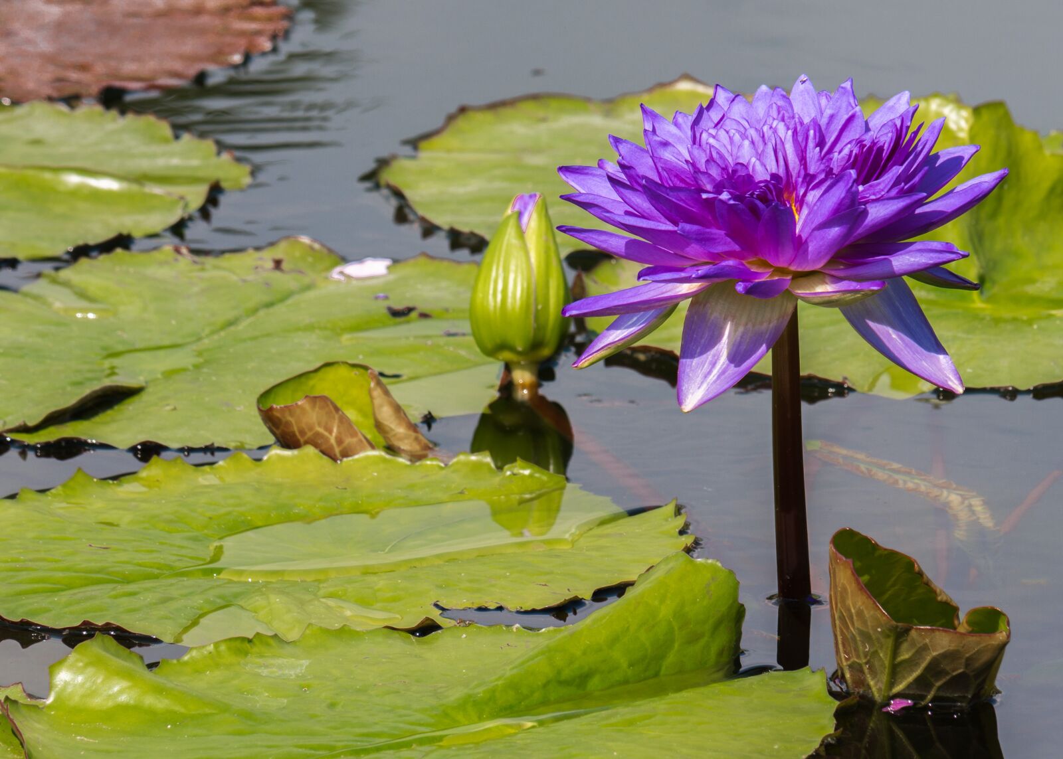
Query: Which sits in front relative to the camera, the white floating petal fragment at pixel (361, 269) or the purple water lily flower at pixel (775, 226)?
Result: the purple water lily flower
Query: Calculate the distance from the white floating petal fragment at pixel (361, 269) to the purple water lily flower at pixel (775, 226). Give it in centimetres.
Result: 40.7 centimetres
